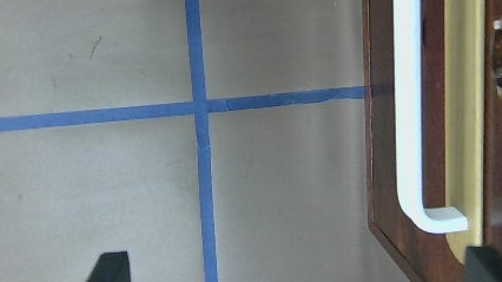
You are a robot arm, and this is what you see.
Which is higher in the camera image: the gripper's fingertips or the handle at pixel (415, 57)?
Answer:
the handle at pixel (415, 57)
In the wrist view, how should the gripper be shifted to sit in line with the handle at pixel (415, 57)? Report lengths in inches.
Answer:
2.5 inches to the right / 1.9 inches up
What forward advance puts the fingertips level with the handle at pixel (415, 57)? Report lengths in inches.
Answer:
approximately 4.2 inches
